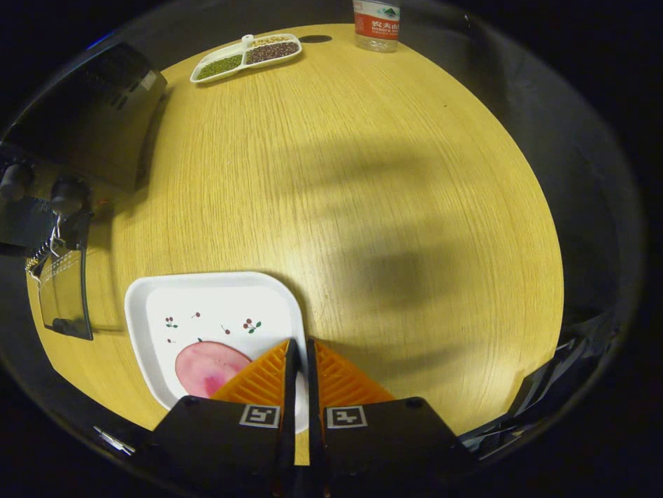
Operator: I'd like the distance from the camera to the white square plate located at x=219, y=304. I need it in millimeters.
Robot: 141
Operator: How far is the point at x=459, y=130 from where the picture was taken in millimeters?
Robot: 156
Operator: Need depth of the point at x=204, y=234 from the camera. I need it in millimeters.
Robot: 149
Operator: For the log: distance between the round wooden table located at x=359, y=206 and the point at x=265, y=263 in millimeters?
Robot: 76
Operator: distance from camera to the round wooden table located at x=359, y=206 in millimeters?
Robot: 147
